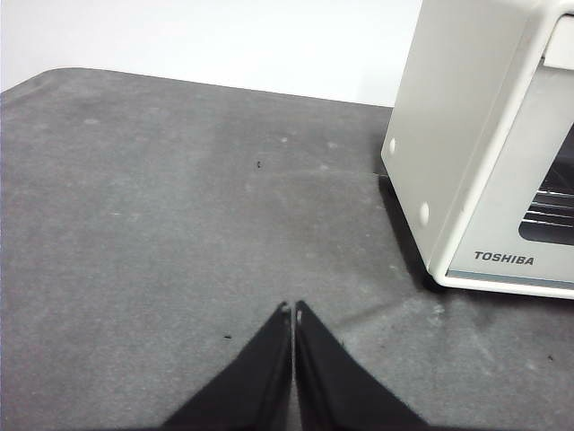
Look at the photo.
Question: Tell me the distance from the camera to pixel x=489, y=35.
Answer: 23.5 centimetres.

Question: How far from the camera would you say pixel x=264, y=225 is?
Answer: 36.0 centimetres.

Question: Using depth, how far is pixel x=489, y=35 from pixel x=264, y=225?
Answer: 21.8 centimetres.

Question: Please tell me the depth of pixel x=296, y=265 as seen from the camera.
Answer: 32.1 centimetres.

Question: Out of pixel x=324, y=59 and pixel x=251, y=212, which is closer in?
Answer: Pixel x=251, y=212.

Question: From the camera, how far is pixel x=284, y=154?
Answer: 48.8 centimetres.

